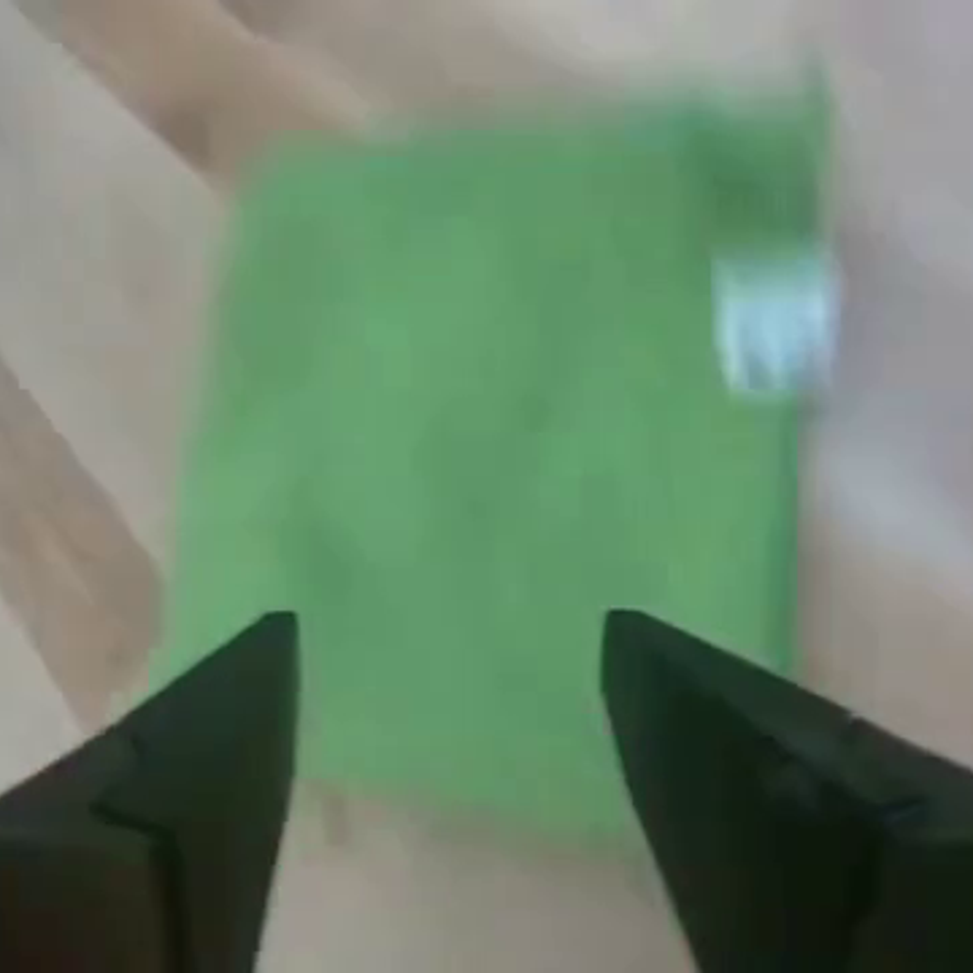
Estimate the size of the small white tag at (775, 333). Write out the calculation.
True size ≈ 2.8 cm
Edges: (775, 258), (775, 395)
Apparent size = 395 − 258 = 137 px
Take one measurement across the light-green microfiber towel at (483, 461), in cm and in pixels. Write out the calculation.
True size ≈ 15.9 cm
Edges: (458, 811), (508, 121)
Apparent size = √((508 − 458)² + (811 − 121)²) = 692 px
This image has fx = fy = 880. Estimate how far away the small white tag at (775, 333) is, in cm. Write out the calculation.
Distance from the camera = focal length × true size ÷ apparent size = 880 × 2.8 ÷ 137 = 18.0 cm
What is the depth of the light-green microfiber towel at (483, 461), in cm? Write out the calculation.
Distance from the camera = focal length × true size ÷ apparent size = 880 × 15.9 ÷ 692 = 20.2 cm
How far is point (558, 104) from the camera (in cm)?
21.6
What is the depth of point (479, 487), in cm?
20.3
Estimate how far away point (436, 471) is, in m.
0.208
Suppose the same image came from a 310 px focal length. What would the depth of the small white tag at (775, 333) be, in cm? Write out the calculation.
Distance from the camera = focal length × true size ÷ apparent size = 310 × 2.8 ÷ 137 = 6.3 cm
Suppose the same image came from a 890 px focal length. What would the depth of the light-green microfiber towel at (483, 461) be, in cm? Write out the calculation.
Distance from the camera = focal length × true size ÷ apparent size = 890 × 15.9 ÷ 692 = 20.4 cm
